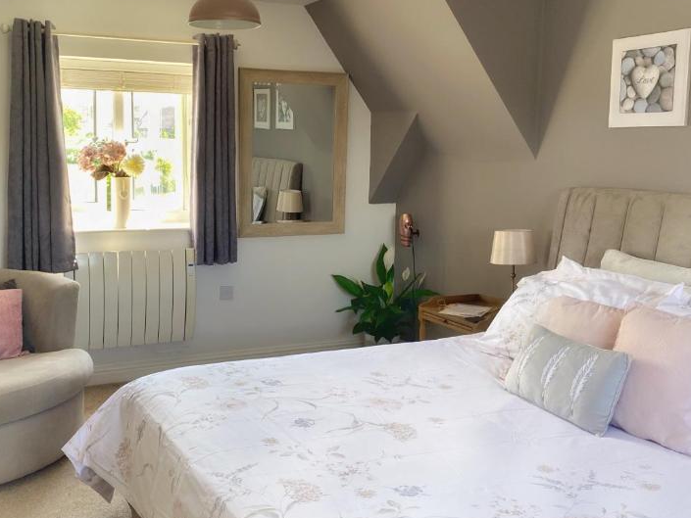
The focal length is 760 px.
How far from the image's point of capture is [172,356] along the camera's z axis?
190 inches

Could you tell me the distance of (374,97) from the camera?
5105mm

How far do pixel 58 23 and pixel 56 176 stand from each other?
2.90 feet

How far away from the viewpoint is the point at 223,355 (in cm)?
499

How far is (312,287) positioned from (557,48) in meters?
2.23

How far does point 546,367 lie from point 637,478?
558 mm

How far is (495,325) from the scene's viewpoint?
11.1ft

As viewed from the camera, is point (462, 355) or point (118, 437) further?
point (462, 355)

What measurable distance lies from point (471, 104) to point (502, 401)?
7.01 feet

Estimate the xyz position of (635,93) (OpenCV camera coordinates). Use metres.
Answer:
(1.33, -0.77, 3.59)

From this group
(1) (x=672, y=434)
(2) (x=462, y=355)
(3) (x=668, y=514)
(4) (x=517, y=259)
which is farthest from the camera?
(4) (x=517, y=259)

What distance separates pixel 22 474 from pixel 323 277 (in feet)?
8.29

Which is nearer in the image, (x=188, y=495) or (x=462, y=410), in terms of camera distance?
(x=188, y=495)

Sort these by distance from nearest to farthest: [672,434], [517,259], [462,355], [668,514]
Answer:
[668,514], [672,434], [462,355], [517,259]

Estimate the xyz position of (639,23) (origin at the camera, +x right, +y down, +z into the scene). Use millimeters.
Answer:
(1346, -1086, 3564)

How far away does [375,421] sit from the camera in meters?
2.50

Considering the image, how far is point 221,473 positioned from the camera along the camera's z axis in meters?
2.09

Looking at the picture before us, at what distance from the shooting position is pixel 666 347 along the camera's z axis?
2491 mm

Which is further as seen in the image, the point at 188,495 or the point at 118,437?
the point at 118,437

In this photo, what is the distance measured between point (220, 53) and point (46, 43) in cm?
102

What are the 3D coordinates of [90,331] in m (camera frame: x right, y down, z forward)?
(-1.52, 0.43, 4.44)

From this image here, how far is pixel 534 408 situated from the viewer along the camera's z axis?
2688 millimetres

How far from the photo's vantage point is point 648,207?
136 inches
